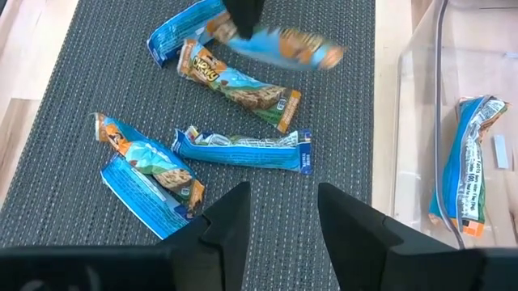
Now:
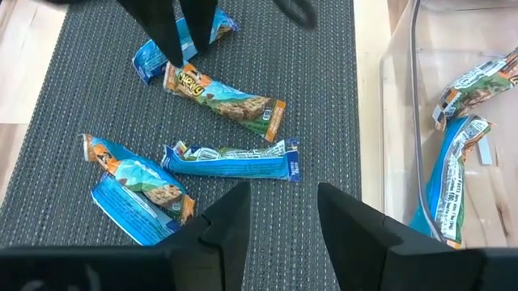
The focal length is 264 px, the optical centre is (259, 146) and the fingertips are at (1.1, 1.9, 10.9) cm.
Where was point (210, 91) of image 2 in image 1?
[224, 78]
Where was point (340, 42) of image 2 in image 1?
[359, 35]
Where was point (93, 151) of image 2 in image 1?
[105, 131]
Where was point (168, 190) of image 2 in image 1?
[178, 174]
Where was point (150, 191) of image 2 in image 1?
[160, 175]
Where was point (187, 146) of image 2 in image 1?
[198, 132]
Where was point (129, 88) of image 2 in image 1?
[142, 70]
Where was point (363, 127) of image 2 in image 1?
[377, 123]
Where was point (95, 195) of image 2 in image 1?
[104, 175]
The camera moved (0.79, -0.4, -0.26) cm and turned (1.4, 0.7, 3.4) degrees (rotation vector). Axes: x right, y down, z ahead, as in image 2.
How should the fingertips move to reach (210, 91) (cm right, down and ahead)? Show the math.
Match in image 1: (224, 78)
Lens distortion: small
Corrected for the turn = (224, 78) rotated by (-1.4, -0.7, -3.4) degrees = (217, 87)
Disparity in x = 217 - 210 = 7 px, too small to triangulate
Depth ≈ 26.2 cm
Right of the camera = (x - centre x) × depth / focal length = (210 - 259) × 26.2 / 264 = -4.9 cm
Down from the camera = (y - centre y) × depth / focal length = (91 - 146) × 26.2 / 264 = -5.5 cm
Offset = (right, down, depth) - fingertips = (-4.9, -5.5, 26.2) - (1.1, 1.9, 10.9) = (-6.0, -7.4, 15.3) cm
If I closed now, would that point be between the fingertips? no
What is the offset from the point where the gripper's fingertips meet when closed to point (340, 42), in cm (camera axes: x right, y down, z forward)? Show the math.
Match in image 1: (359, 35)
Lens distortion: small
Corrected for the turn = (359, 35) rotated by (-1.4, -0.7, -3.4) degrees = (348, 37)
Disparity in x = 348 - 340 = 8 px, too small to triangulate
Depth ≈ 30.0 cm
Right of the camera ≈ 9.3 cm
Down from the camera ≈ -12.0 cm
Offset = (right, down, depth) - fingertips = (9.3, -12.0, 30.0) - (1.1, 1.9, 10.9) = (8.2, -13.9, 19.1) cm
If I closed now, would that point be between the fingertips? no
